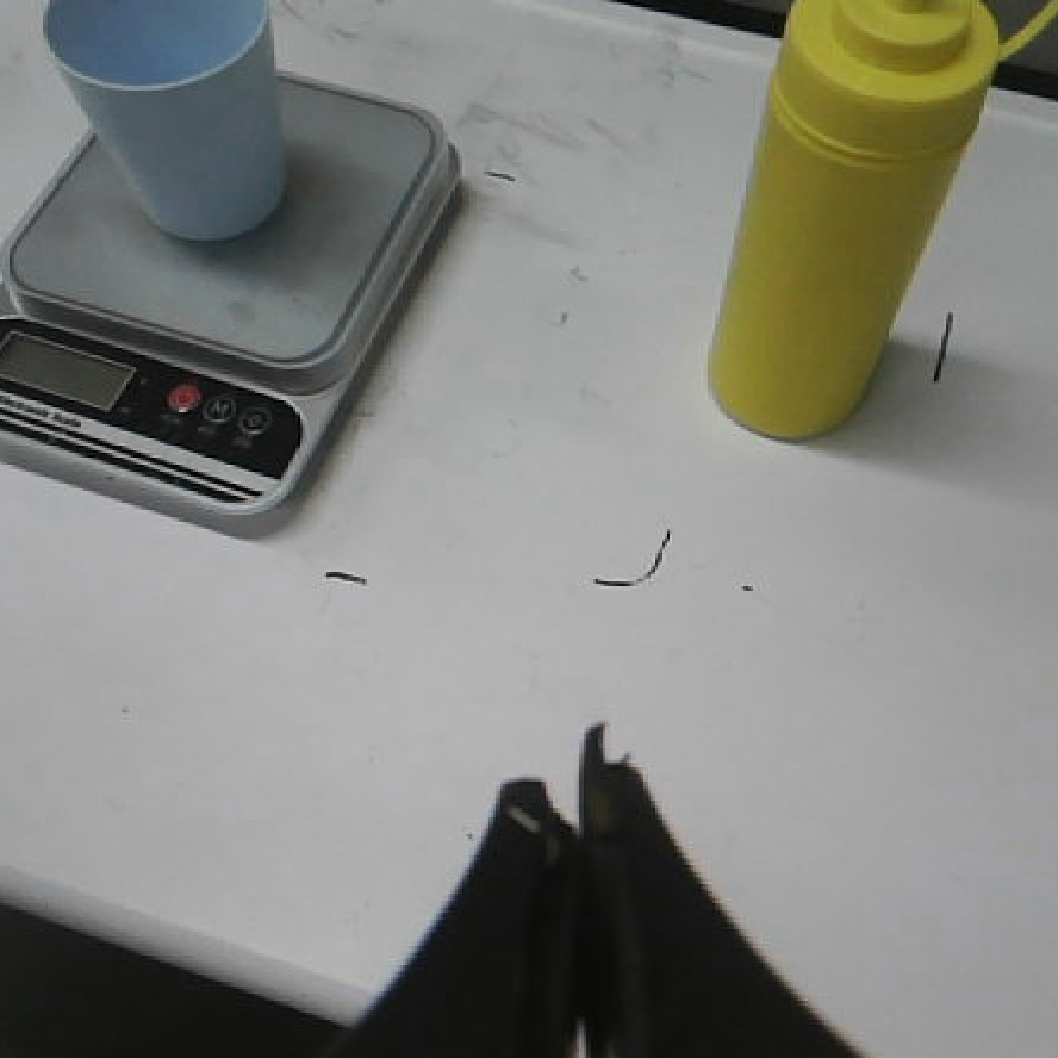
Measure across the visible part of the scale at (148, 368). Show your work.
True span ≈ 14.8 cm
Edge pixels: (39, 198), (364, 364)
Span in pixels = sqrt((364 - 39)^2 + (364 - 198)^2) = 365 px
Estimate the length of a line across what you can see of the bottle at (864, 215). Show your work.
True span ≈ 5.8 cm
Edge pixels: (748, 184), (927, 233)
Span in pixels = sqrt((927 - 748)^2 + (233 - 184)^2) = 186 px
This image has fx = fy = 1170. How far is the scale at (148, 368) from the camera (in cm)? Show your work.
Depth = focal length * true span / span in pixels = 1170 * 14.8 / 365 = 47.4 cm
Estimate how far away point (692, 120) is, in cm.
55.6
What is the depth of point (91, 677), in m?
0.412
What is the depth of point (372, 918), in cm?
37.3
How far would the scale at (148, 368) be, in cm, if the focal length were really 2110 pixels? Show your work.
Depth = focal length * true span / span in pixels = 2110 * 14.8 / 365 = 85.6 cm
